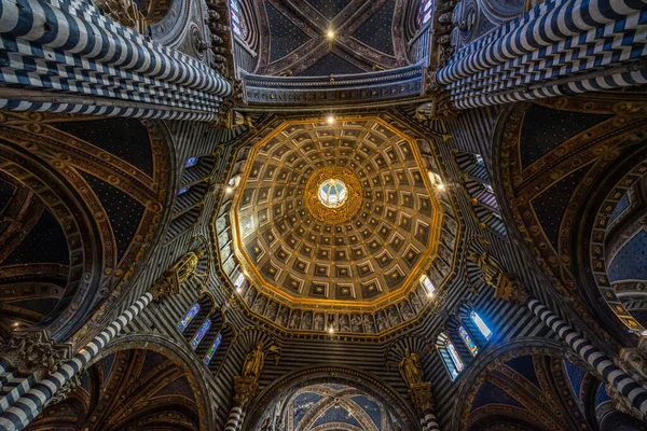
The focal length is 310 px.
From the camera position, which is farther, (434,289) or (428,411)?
(434,289)

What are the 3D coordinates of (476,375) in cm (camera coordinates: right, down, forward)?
(729, 765, 1477)

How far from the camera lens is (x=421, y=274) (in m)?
21.8

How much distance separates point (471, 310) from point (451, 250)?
3872 millimetres

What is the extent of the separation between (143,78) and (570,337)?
49.5 ft

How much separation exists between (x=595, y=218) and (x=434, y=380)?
37.2ft

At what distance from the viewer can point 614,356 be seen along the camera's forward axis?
8922mm

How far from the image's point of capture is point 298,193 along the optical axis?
2692 cm

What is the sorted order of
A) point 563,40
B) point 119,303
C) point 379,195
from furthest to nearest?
point 379,195 > point 119,303 > point 563,40

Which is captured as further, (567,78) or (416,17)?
(416,17)

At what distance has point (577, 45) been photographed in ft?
20.0

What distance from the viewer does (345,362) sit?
1914 cm

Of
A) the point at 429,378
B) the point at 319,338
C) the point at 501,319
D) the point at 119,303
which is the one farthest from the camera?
the point at 319,338

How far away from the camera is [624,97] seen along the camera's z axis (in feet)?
29.4

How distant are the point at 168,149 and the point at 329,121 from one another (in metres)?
9.46

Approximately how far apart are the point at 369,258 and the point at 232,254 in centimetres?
1121

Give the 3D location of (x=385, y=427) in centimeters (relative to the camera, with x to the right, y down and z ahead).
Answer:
(431, 1474, 2150)

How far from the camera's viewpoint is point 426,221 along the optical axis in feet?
72.9

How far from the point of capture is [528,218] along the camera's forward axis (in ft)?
40.8

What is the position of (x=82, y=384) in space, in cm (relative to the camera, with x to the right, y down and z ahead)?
(-1176, 824, 1508)

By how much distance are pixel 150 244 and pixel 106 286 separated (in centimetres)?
210

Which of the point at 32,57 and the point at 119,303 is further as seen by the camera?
the point at 119,303

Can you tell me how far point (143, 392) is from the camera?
1538 cm
